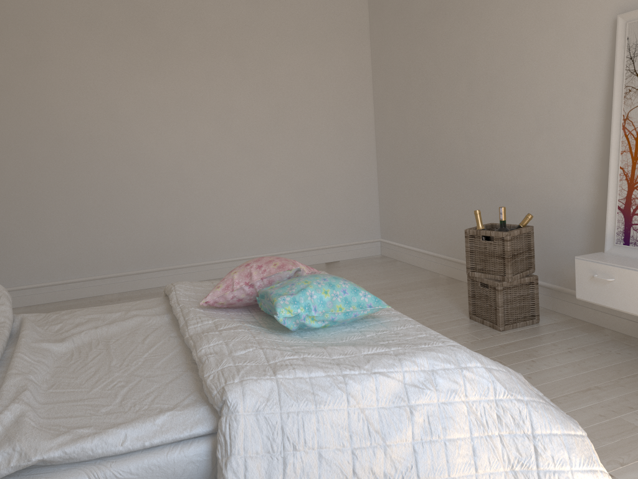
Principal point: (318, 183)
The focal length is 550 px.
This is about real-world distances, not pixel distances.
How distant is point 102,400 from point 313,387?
507 mm

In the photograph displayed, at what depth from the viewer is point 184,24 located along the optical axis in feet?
14.7

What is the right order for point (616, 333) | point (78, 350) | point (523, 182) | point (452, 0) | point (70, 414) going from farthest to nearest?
point (452, 0)
point (523, 182)
point (616, 333)
point (78, 350)
point (70, 414)

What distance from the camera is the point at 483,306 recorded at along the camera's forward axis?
3.10 metres

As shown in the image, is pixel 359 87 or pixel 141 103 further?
pixel 359 87

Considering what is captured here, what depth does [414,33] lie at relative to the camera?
174 inches

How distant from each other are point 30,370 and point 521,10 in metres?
3.13

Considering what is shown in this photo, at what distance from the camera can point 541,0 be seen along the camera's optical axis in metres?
3.18

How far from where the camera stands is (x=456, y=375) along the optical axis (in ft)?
4.54

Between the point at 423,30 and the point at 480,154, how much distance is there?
116 centimetres

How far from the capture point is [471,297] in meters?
3.19

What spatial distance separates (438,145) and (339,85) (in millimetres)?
1229

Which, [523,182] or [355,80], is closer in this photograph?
[523,182]

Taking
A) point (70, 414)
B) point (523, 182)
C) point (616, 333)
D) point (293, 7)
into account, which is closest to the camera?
point (70, 414)

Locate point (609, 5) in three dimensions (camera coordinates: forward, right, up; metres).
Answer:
(2.77, 1.46, 0.90)

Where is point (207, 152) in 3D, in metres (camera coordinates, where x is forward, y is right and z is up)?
(4.60, -0.94, 0.26)

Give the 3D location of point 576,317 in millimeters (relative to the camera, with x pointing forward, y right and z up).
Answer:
(3104, 1455, -754)

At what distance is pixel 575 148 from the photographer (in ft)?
9.96

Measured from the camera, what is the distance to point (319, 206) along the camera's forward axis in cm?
500

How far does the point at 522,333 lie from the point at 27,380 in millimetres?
2401

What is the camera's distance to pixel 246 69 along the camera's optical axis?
470 cm

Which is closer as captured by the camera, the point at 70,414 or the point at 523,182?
the point at 70,414

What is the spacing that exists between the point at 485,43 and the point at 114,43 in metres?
2.78
